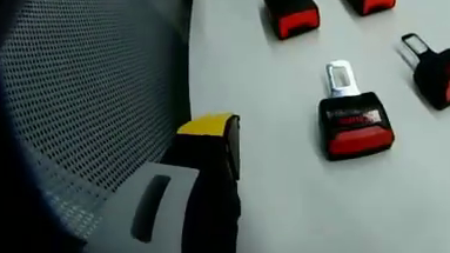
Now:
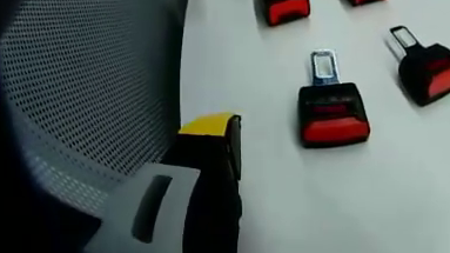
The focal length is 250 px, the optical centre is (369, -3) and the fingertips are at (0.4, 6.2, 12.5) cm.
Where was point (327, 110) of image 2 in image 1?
[350, 121]
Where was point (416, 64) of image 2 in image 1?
[430, 70]
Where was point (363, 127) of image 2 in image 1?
[388, 135]
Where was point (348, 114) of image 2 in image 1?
[372, 124]
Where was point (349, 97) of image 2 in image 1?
[371, 106]
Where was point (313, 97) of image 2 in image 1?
[334, 108]
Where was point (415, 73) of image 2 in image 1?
[430, 79]
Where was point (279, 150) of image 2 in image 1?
[302, 162]
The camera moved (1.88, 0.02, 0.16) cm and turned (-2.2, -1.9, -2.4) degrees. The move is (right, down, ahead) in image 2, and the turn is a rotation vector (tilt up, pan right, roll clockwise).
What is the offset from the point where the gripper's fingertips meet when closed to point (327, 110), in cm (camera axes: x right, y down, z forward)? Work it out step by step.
Match in image 1: (350, 121)
Lens distortion: noticeable, but triangulation still works here
Corrected for the turn = (350, 121) rotated by (2.2, 1.9, 2.4) degrees = (354, 108)
Disparity in x = 354 - 327 = 27 px
Pixels from centre = 354 - 369 = -15 px
Depth = (focal length * move right - pixels from centre * move ahead) / disparity = (250 * 1.88 - (-15) * 0.16) / 27 = (470 - (-2.4)) / 27 = 472.4 / 27 = 17.5 cm
Right of the camera ≈ -3.2 cm
Down from the camera ≈ 8.6 cm
Offset = (right, down, depth) - fingertips = (-3.2, 8.6, 17.5) - (0.4, 6.2, 12.5) = (-3.6, 2.4, 5.0) cm
Between the fingers? no
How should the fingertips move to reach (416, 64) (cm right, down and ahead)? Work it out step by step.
Match in image 1: (430, 70)
Lens distortion: too large to triangulate
Depth by eye ≈ 20.9 cm
Right of the camera ≈ 4.1 cm
Down from the camera ≈ 5.8 cm
Offset = (right, down, depth) - fingertips = (4.1, 5.8, 20.9) - (0.4, 6.2, 12.5) = (3.7, -0.4, 8.4) cm
Between the fingers? no
